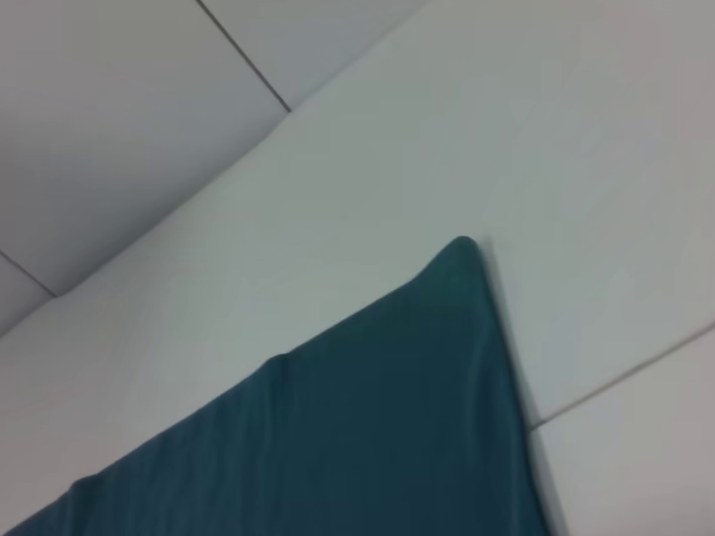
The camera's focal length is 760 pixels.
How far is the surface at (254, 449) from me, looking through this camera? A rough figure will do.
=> Looks like 47 cm.
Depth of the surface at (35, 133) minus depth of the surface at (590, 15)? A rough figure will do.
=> The surface at (35, 133) sits 26 cm further back.
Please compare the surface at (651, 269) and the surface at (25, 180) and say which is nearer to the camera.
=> That would be the surface at (651, 269).
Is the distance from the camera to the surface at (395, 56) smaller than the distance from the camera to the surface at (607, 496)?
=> no
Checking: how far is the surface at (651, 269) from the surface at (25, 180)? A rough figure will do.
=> Somewhere around 73 cm.
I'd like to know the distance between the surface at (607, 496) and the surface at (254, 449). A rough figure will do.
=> About 23 cm, straight-line.
